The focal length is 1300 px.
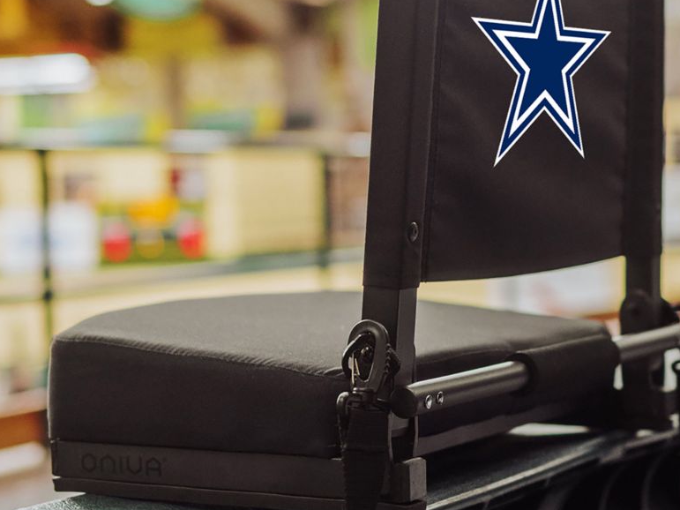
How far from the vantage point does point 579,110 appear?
1.38m

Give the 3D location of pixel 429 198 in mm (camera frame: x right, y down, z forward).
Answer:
(76, -49, 1117)

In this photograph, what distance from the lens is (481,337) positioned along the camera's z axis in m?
1.31

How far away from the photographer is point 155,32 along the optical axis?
21181 millimetres

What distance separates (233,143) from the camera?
4628mm

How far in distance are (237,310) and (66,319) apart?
1440 cm

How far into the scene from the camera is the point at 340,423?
108 centimetres

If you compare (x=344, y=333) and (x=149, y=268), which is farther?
(x=149, y=268)

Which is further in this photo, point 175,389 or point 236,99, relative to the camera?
point 236,99

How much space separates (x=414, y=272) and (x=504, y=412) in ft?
1.03

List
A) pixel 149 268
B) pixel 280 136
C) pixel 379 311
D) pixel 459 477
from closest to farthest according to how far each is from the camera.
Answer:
1. pixel 379 311
2. pixel 459 477
3. pixel 149 268
4. pixel 280 136

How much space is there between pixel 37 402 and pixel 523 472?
262 centimetres

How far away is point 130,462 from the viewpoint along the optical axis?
1.22m

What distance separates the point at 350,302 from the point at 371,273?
1.56 ft

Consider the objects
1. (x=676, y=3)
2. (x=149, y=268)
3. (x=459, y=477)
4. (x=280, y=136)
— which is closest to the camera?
(x=459, y=477)

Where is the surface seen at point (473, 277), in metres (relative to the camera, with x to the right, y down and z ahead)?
(0.13, 0.02, 1.24)

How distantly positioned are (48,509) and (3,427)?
247 centimetres

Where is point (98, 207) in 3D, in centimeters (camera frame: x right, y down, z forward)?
(-303, -59, 1610)

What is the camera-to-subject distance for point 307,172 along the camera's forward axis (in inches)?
732

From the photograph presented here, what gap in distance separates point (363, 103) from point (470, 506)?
2017 cm

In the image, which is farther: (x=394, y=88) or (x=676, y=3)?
(x=676, y=3)

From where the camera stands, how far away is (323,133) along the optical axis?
806 inches

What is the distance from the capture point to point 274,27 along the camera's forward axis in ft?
70.1
